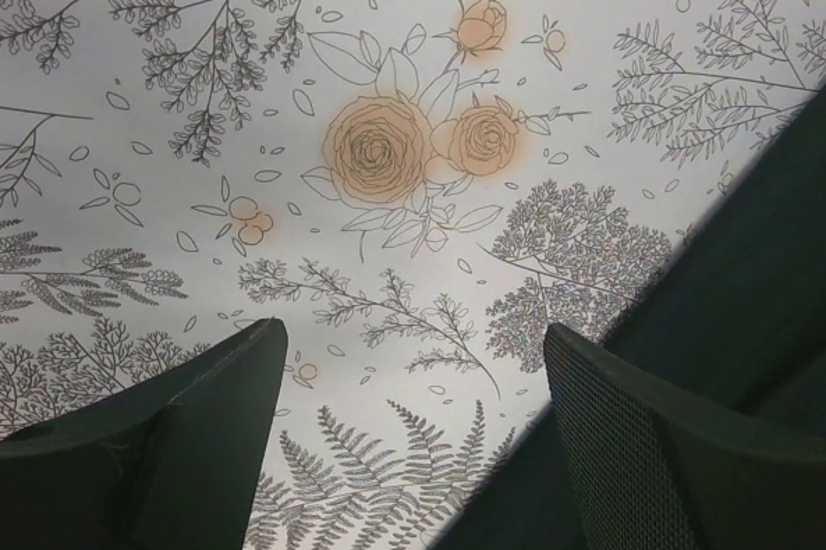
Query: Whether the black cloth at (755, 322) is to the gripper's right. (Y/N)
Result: Y.
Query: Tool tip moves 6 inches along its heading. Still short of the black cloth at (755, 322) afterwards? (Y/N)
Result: N.
